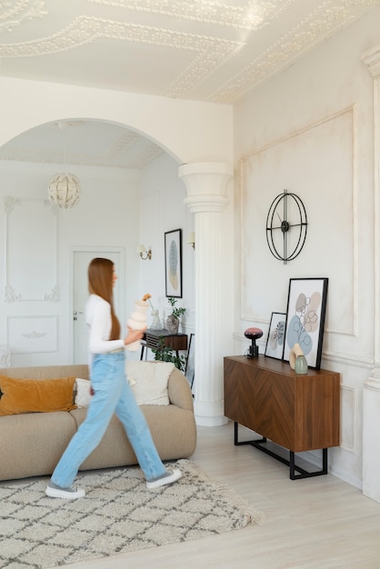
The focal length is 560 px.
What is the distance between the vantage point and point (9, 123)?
4.92 metres

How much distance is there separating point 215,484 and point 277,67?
11.3 feet

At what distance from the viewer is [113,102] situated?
5301 mm

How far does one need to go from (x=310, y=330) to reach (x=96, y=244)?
5.20 m

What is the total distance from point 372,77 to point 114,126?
3.76 metres

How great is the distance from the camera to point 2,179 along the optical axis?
8.32 metres

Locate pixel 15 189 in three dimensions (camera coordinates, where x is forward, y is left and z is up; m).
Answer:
(8.38, 2.63, 1.43)

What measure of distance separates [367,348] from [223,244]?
2287mm

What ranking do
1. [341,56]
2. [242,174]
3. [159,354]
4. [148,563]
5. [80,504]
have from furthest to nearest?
[159,354], [242,174], [341,56], [80,504], [148,563]

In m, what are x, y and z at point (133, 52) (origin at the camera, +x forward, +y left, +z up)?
(4.42, 0.45, 1.85)

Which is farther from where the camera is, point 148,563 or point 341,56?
point 341,56

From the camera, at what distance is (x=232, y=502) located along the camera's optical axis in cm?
354

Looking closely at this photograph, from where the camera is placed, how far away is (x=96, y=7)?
373cm

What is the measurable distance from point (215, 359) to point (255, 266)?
103cm

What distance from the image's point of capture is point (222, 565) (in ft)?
9.21

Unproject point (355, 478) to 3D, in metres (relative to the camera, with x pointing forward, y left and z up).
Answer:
(3.93, -1.17, -1.37)

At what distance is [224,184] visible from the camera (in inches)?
222

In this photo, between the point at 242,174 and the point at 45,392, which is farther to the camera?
the point at 242,174

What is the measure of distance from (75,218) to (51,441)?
17.4 feet

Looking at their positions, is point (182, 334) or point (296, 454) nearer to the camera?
point (296, 454)

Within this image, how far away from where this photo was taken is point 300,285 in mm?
4539

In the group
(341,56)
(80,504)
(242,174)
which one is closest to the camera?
(80,504)

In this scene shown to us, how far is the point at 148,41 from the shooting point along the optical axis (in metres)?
4.21
